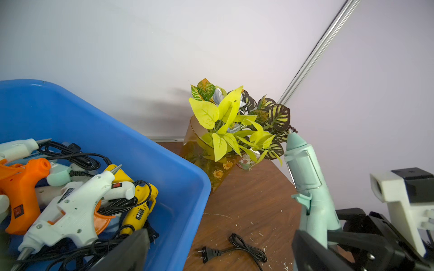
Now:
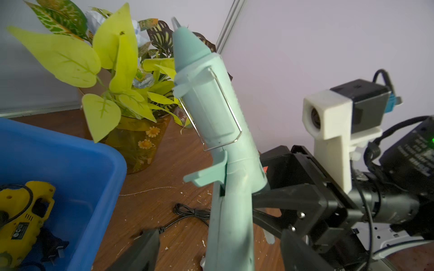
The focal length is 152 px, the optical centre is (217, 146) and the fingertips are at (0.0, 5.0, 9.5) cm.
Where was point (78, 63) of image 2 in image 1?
[209, 116]
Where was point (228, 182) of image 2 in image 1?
[312, 209]
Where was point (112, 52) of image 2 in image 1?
[225, 110]
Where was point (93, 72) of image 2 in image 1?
[214, 121]
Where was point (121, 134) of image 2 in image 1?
[202, 163]
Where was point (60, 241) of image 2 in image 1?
[154, 232]
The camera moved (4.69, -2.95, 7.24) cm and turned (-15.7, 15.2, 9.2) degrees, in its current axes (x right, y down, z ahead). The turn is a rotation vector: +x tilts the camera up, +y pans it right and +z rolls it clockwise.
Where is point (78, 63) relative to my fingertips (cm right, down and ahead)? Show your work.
Same point in image 1: (209, 116)
Lens distortion: small
Without the rotation = (209, 116) rotated by (15.7, -15.2, -9.2) degrees = (154, 71)
Shift in x = 154 - 78 = 76 px
Pixels from centre = 154 - 217 = -63 px
Depth = (focal length · move right - pixels from centre · move ahead) / shift = (152 · 4.69 - (-63) · 7.24) / 76 = (712.88 - (-456.12)) / 76 = 1169 / 76 = 15.4 cm
Right of the camera ≈ -14.1 cm
Down from the camera ≈ -7.9 cm
Offset = (right, down, depth) - fingertips = (-14.1, -7.9, 15.4) - (0.0, 5.0, 9.5) = (-14.1, -12.9, 5.9) cm
Between the fingers? no
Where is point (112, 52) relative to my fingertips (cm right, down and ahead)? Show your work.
Same point in image 1: (225, 110)
Lens distortion: small
Without the rotation = (225, 110) rotated by (15.7, -15.2, -9.2) degrees = (172, 62)
Shift in x = 172 - 112 = 60 px
Pixels from centre = 172 - 217 = -45 px
Depth = (focal length · move right - pixels from centre · move ahead) / shift = (152 · 4.69 - (-45) · 7.24) / 60 = (712.88 - (-325.8)) / 60 = 1038.68 / 60 = 17.3 cm
Right of the camera ≈ -11.9 cm
Down from the camera ≈ -10.1 cm
Offset = (right, down, depth) - fingertips = (-11.9, -10.1, 17.3) - (0.0, 5.0, 9.5) = (-11.9, -15.1, 7.8) cm
Between the fingers? no
